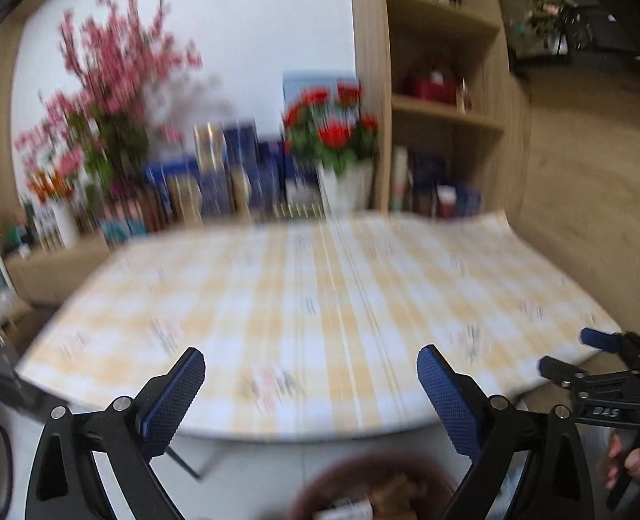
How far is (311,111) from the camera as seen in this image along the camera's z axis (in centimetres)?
59.5

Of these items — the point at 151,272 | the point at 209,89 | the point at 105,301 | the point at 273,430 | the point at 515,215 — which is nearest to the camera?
the point at 273,430

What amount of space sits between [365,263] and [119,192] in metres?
0.997

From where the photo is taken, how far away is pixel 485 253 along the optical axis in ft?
1.890

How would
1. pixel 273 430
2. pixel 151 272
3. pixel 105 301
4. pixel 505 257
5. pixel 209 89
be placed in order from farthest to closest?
pixel 209 89, pixel 505 257, pixel 151 272, pixel 105 301, pixel 273 430

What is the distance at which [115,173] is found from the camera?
0.807m

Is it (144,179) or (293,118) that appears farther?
(144,179)

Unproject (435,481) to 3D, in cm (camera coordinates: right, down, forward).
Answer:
(18.5, 33.6, 27.0)

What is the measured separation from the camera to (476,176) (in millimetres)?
834

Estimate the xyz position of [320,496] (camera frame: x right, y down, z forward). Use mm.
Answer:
(5, 357, 281)

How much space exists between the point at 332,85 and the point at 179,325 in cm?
88.9

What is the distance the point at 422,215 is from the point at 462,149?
39.0 cm

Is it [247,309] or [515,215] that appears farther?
[515,215]

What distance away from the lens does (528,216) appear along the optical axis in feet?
2.304

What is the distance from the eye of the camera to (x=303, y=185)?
0.954 m

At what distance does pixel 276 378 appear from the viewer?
27.7cm

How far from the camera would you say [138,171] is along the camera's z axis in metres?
0.866

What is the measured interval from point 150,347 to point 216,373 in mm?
119

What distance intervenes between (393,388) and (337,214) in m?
0.579

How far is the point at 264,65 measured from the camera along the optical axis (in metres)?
0.808

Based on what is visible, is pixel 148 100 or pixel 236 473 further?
pixel 148 100

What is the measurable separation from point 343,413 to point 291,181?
2.768 ft

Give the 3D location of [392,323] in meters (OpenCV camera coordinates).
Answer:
(0.104, 0.090, 0.360)
